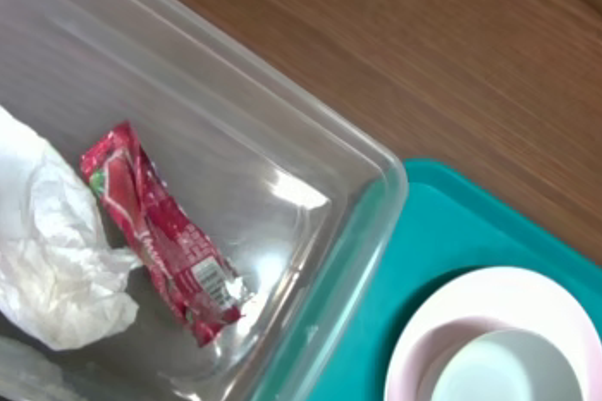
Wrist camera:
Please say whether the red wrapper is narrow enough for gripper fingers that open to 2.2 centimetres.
No
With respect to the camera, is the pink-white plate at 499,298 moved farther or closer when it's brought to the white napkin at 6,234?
closer
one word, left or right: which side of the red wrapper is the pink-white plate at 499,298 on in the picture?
right
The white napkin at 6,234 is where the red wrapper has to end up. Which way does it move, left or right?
left
